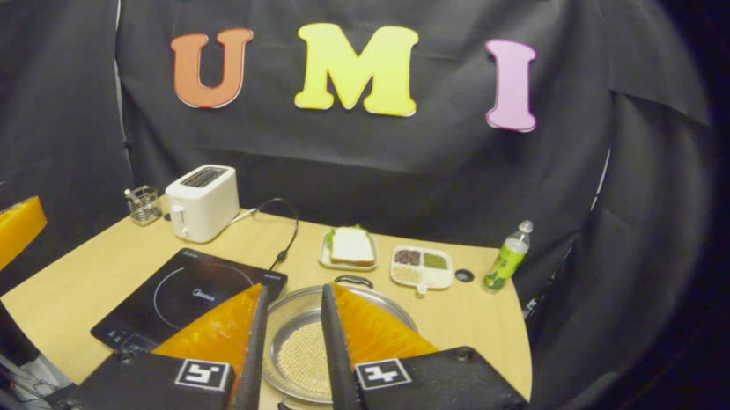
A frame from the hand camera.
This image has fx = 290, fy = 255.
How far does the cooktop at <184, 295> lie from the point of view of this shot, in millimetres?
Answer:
About 421 mm
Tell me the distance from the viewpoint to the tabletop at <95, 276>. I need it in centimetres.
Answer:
About 40.2 cm
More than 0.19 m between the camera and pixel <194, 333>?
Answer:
Nope
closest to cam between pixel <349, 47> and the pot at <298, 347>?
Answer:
The pot at <298, 347>
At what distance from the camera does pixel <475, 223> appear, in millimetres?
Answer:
About 950 mm
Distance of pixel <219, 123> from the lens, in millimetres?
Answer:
About 777 mm
